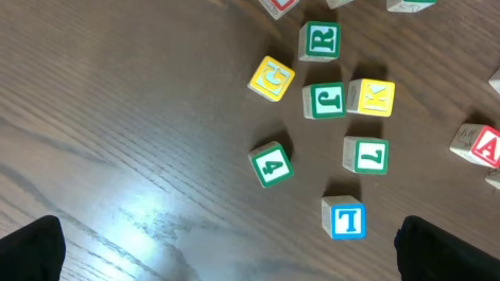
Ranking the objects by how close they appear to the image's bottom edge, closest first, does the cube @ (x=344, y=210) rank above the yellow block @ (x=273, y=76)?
Yes.
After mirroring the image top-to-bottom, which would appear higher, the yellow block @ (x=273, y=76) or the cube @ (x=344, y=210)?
The cube.
